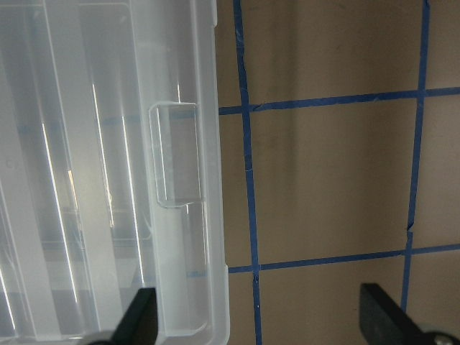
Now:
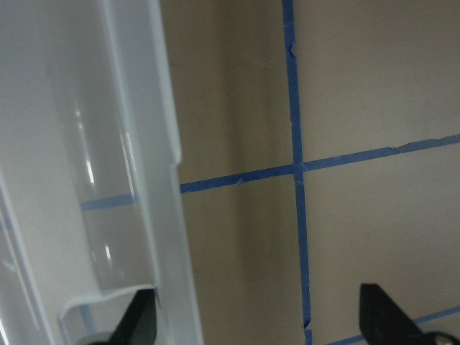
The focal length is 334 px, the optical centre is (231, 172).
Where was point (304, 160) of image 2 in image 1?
[426, 88]
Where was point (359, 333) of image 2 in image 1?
[450, 243]
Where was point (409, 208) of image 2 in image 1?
out of view
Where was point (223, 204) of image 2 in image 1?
[361, 116]
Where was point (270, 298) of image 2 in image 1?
[384, 199]
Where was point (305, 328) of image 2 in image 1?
[408, 230]
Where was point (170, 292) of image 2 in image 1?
[312, 181]
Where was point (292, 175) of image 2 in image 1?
[416, 99]
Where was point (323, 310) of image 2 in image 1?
[424, 217]
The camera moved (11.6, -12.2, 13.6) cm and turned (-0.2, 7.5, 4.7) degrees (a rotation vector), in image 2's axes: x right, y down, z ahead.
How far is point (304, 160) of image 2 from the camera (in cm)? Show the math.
Match in image 1: (426, 88)
Lens distortion: small
With the camera's turn undone = (426, 88) rotated by (0.2, -7.5, -4.7) degrees = (365, 79)
Shift in y = 79 - 160 = -81 px
Pixels from centre = 79 - 172 = -93 px
Depth = (focal length * move down - pixels from centre * move ahead) / shift = (334 * (-12.2) - (-93) * 13.6) / (-81) = (-4074.8 - (-1264.8)) / (-81) = -2810 / (-81) = 34.7 cm
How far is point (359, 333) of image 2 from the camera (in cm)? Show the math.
Match in image 1: (450, 243)
Lens distortion: small
With the camera's turn undone = (450, 243) rotated by (0.2, -7.5, -4.7) degrees = (397, 222)
Shift in y = 222 - 333 = -111 px
Pixels from centre = 222 - 172 = 50 px
Depth = (focal length * move down - pixels from centre * move ahead) / shift = (334 * (-12.2) - 50 * 13.6) / (-111) = (-4074.8 - 680) / (-111) = -4754.8 / (-111) = 42.8 cm
